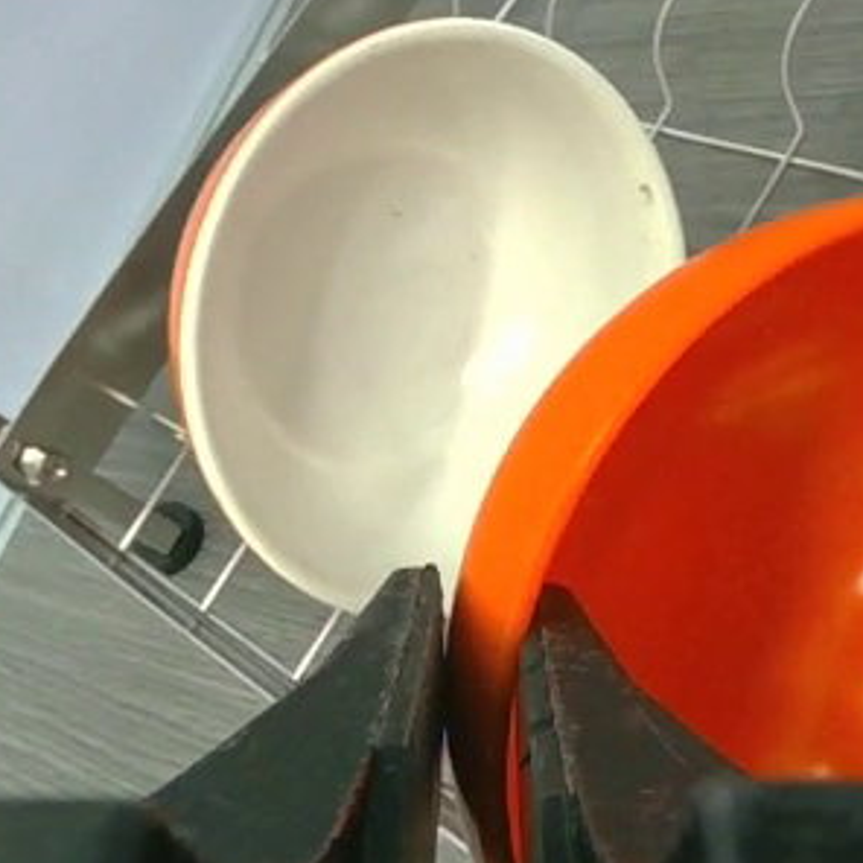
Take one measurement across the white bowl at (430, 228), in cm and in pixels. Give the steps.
Actual size ≈ 11.1 cm
Edge pixels: (234, 519), (564, 49)
Apparent size = √((564 - 234)² + (519 - 49)²) = 574 px
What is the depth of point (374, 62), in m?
0.226
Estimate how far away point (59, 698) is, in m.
0.388
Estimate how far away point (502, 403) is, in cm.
29.4
